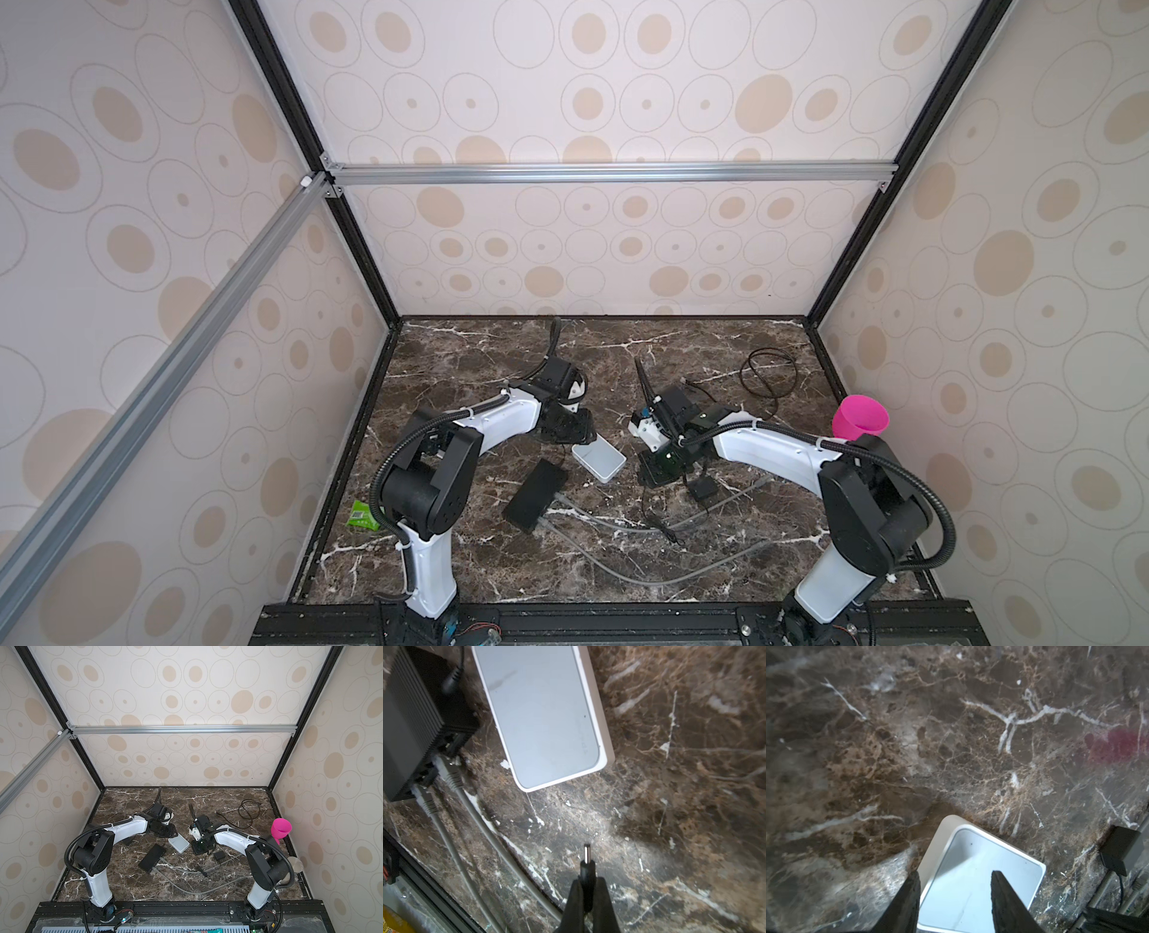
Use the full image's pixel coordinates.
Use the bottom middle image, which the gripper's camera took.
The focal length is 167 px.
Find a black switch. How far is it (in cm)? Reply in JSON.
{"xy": [410, 730], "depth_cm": 14.5}
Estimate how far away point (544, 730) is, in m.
0.102
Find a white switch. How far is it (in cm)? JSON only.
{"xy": [541, 718], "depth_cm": 10.1}
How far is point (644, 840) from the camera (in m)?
0.117
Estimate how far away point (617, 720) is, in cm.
10.7
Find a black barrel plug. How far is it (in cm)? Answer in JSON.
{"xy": [587, 866], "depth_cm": 8.7}
